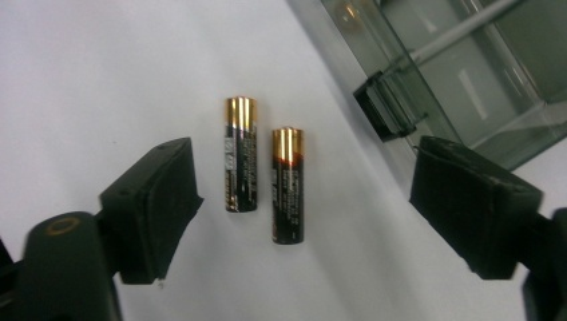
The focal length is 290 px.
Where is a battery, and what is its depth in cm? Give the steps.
Location: (286, 137)
Edges: (287, 127), (287, 244)
Size in pixels = 244 − 127 = 117 px
True size ≈ 4.9 cm
Depth = focal length × true size ÷ size in pixels = 290 × 4.9 ÷ 117 = 12.1 cm
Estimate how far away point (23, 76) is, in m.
0.136
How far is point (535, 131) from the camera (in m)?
0.105
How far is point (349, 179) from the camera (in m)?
0.134
